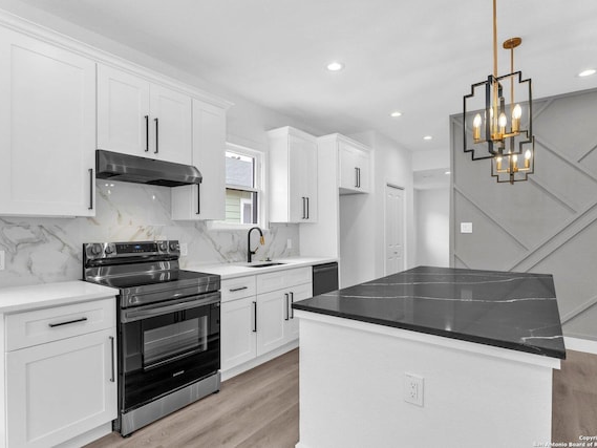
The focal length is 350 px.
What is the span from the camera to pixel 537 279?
2.50m

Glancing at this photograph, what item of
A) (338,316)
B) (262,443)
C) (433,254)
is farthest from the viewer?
(433,254)

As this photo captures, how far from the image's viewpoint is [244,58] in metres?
2.94

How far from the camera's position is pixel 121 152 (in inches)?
94.2

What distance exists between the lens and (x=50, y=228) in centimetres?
229

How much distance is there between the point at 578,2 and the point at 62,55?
3234mm

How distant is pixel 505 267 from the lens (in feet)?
14.1

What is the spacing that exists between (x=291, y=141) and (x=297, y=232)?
1.21 metres

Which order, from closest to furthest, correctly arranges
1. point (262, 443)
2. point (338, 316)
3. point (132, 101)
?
point (338, 316) → point (262, 443) → point (132, 101)

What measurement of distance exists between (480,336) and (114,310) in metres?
1.92

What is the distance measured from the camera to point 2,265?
81.8 inches

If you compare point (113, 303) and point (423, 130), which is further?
point (423, 130)

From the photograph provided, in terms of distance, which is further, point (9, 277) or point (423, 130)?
point (423, 130)

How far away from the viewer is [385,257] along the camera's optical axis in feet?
17.7

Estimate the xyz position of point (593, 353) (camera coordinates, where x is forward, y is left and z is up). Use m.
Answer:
(3.74, -3.04, -1.33)

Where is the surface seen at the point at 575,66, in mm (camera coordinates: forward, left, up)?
(3245, -2479, 1411)

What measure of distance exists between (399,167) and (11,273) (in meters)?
5.41

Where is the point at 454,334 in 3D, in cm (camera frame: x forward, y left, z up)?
(126, -55, -39)

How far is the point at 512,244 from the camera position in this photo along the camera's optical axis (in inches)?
167

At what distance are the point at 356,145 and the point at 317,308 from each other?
11.6ft

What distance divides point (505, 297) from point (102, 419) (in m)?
2.33

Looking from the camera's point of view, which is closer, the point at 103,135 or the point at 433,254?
the point at 103,135

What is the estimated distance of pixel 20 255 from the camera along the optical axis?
7.06 feet
